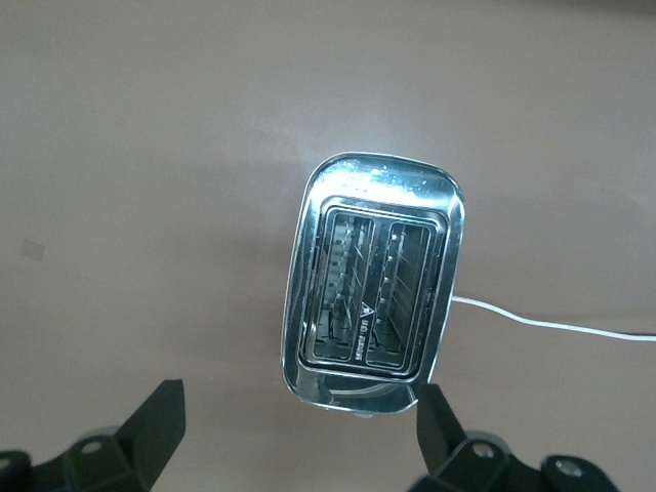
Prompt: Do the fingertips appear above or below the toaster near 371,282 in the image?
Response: below

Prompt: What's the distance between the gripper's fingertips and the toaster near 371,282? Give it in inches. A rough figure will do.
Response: 8

